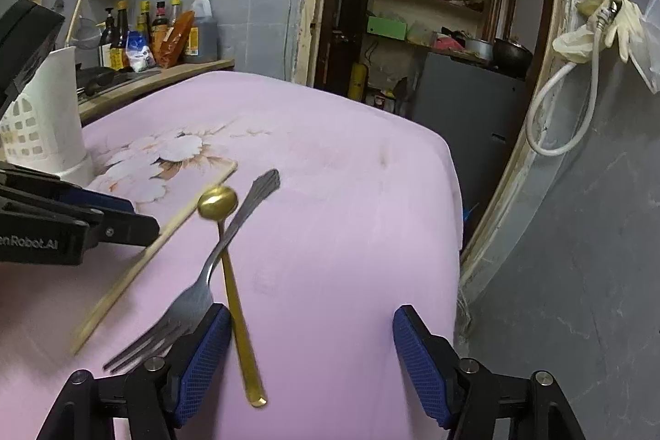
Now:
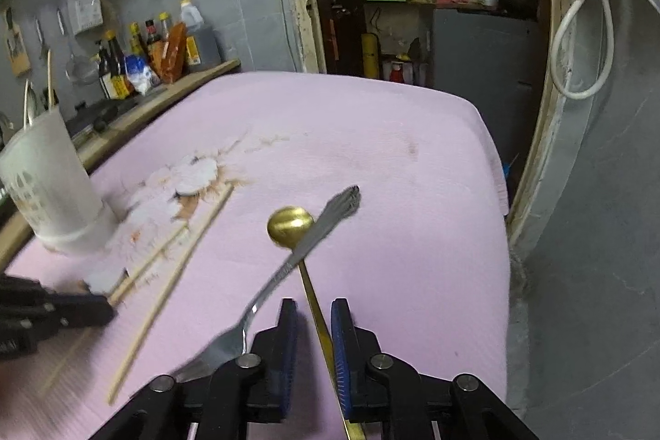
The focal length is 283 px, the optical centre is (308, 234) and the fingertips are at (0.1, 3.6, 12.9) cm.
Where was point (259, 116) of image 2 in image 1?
[248, 109]
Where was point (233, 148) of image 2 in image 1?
[219, 131]
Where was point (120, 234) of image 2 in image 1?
[98, 183]
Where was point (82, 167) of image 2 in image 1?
[78, 113]
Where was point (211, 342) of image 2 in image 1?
[174, 301]
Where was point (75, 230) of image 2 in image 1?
[56, 171]
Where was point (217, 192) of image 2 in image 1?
[199, 164]
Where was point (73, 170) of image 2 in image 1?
[70, 113]
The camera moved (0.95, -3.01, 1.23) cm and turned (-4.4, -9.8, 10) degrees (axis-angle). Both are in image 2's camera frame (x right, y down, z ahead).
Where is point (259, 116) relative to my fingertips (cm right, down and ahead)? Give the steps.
Match in image 1: (248, 109)
Lens distortion: too large to triangulate
Depth by eye ≈ 31.4 cm
Right of the camera ≈ -5.9 cm
Down from the camera ≈ -14.1 cm
Offset = (right, down, depth) − fingertips = (-5.9, -14.1, 31.4) − (0.1, 3.6, 12.9) = (-6.0, -17.7, 18.5) cm
Between the fingers? no
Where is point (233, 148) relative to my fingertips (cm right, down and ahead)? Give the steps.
Match in image 1: (219, 131)
Lens distortion: too large to triangulate
Depth by eye ≈ 27.0 cm
Right of the camera ≈ -7.7 cm
Down from the camera ≈ -8.7 cm
Offset = (right, down, depth) − fingertips = (-7.7, -8.7, 27.0) − (0.1, 3.6, 12.9) = (-7.8, -12.3, 14.1) cm
Between the fingers? no
